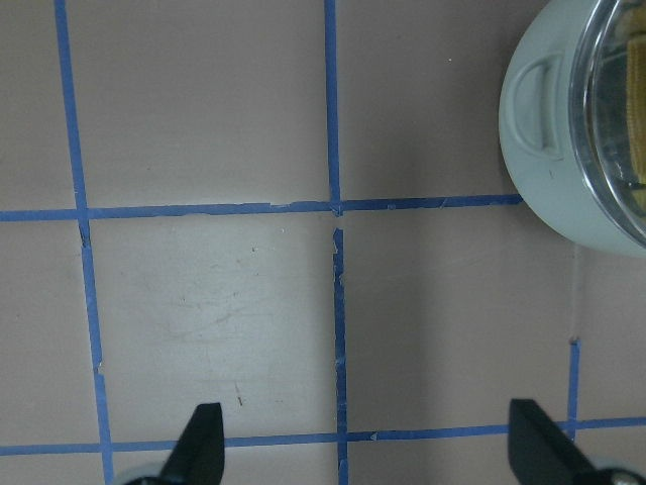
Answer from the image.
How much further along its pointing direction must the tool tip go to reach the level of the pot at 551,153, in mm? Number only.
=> 180
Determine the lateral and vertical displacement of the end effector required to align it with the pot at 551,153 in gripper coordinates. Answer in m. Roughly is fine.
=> 0.14 to the right / 0.10 up
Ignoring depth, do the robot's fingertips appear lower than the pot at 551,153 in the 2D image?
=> yes
